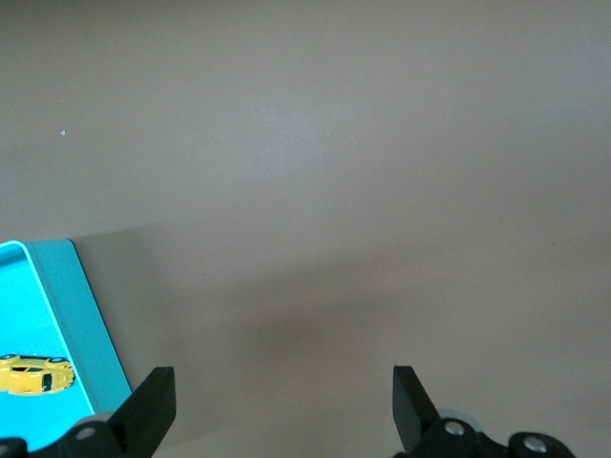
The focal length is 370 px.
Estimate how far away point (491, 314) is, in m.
0.559
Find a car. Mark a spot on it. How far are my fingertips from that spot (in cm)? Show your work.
Where the fingertips would meet: at (285, 372), depth ≈ 16.4 cm
Car: at (37, 375), depth ≈ 50.4 cm
Ahead = object depth − fingertip depth = 50.4 − 16.4 = 34.0 cm
Right of the fingertips ≈ -36.2 cm
Down from the fingertips ≈ 13.3 cm
Distance = √(ahead² + right² + down²) = √(34.0² + (-36.2)² + 13.3²) = 51.4 cm
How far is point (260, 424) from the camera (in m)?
0.568
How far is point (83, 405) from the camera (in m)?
0.554
